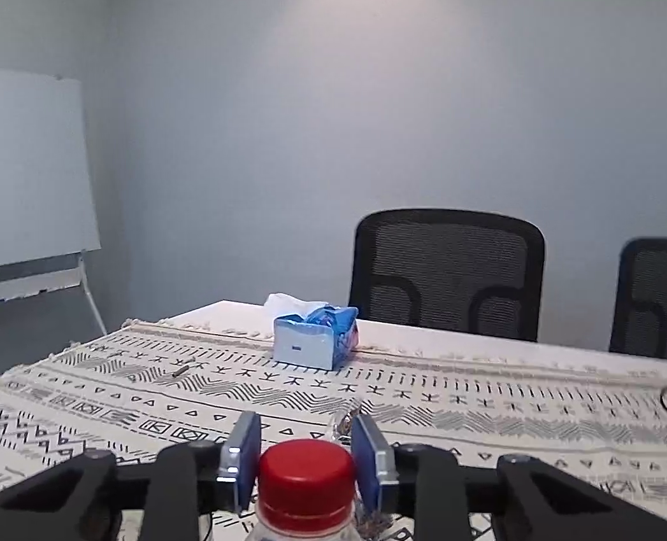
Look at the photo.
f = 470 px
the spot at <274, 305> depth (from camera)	78 cm
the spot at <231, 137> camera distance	199 cm
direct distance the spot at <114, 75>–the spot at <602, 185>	235 cm
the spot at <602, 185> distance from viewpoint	150 cm
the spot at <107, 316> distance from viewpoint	226 cm
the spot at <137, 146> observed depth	217 cm
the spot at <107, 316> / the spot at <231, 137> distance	112 cm
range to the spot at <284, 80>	189 cm
